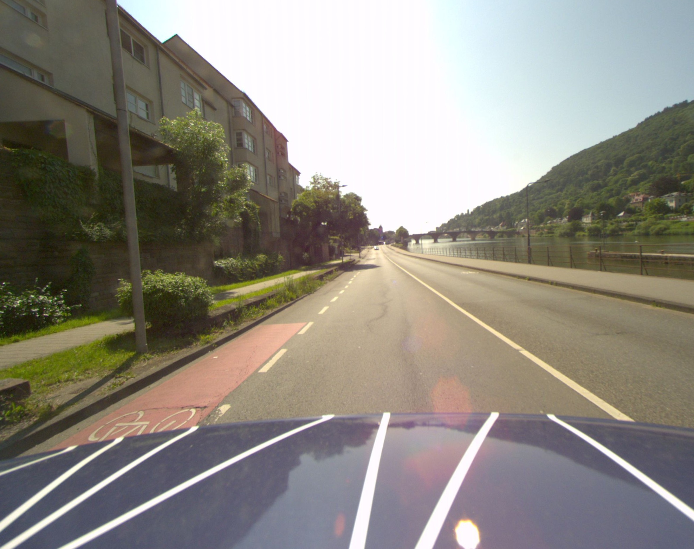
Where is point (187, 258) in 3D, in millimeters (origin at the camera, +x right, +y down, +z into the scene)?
(-6061, -664, 13392)

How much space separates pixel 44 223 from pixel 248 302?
5.12m

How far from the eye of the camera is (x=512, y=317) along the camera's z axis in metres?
7.07

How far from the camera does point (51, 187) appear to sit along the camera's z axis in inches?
345

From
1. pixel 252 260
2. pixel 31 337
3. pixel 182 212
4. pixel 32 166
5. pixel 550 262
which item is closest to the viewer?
pixel 31 337

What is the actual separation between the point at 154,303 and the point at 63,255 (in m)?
4.42

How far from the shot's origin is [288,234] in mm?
30320

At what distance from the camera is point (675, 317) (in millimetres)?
6035

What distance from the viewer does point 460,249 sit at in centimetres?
3329

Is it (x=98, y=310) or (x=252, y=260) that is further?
(x=252, y=260)

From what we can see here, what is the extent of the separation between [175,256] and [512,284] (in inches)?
521

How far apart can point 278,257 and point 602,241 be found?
6951 cm

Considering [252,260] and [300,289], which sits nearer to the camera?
[300,289]

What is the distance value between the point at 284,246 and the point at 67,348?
2299cm

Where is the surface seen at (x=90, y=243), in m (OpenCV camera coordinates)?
(-6.39, -0.82, 9.01)

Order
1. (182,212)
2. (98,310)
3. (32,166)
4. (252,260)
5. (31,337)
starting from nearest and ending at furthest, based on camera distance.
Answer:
(31,337), (32,166), (98,310), (182,212), (252,260)

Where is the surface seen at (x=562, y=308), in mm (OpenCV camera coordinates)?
(5641, 904, 7756)

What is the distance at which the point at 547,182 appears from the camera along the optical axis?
1871cm

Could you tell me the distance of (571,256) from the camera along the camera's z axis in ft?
45.2

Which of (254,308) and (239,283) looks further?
(239,283)

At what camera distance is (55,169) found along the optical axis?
8914 millimetres

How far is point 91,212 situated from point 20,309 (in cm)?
407

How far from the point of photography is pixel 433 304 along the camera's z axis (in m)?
9.42
